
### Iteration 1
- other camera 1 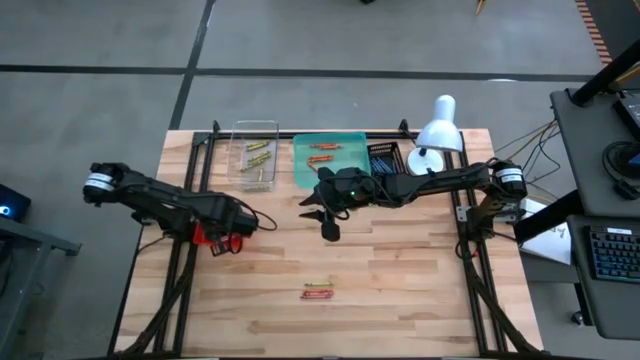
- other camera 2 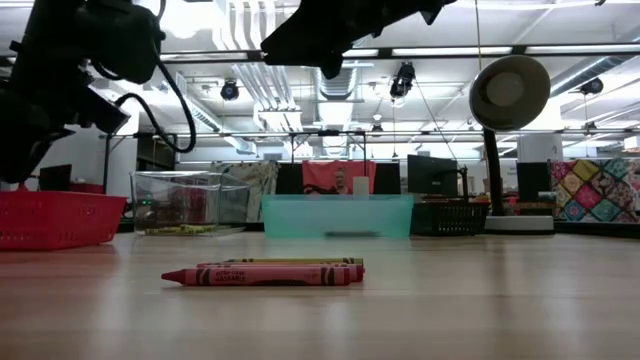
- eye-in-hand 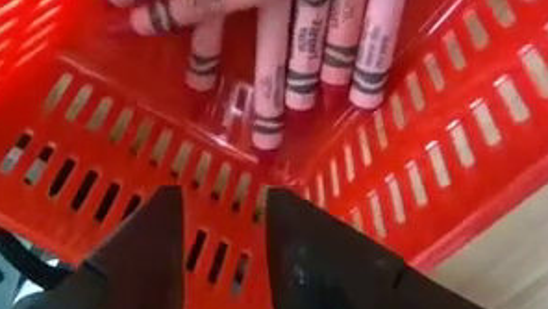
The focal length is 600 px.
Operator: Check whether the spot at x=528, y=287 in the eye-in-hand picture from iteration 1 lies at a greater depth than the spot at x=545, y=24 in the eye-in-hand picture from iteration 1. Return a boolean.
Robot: True

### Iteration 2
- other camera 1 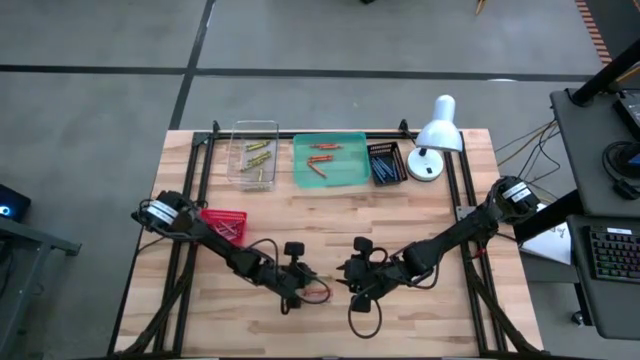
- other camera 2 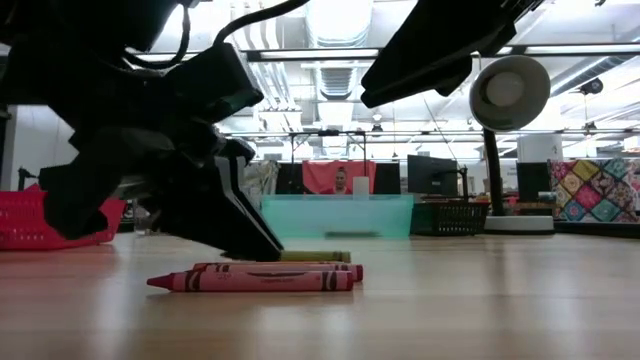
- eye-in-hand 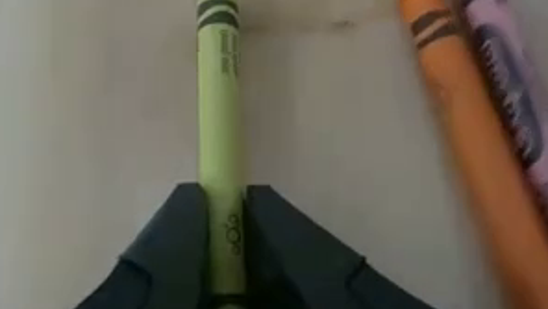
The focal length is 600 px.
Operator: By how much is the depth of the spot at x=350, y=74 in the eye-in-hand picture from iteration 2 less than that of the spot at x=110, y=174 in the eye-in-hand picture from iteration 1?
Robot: 0.044 m.
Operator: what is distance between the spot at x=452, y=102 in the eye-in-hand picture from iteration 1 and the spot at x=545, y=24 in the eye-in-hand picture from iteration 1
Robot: 0.025 m.
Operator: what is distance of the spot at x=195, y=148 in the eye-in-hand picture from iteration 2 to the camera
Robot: 0.120 m.
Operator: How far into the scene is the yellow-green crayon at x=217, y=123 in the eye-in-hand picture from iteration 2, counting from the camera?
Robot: 0.109 m.
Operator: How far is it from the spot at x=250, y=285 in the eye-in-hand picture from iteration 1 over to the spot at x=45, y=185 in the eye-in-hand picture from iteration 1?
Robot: 0.065 m.
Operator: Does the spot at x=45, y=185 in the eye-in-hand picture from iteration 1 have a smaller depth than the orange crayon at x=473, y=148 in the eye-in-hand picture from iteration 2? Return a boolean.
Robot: False
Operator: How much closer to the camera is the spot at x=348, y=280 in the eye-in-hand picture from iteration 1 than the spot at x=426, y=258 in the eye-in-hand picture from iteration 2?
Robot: 0.037 m.
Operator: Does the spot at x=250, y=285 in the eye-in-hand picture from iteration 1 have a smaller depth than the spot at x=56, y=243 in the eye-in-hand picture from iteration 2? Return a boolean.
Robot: False
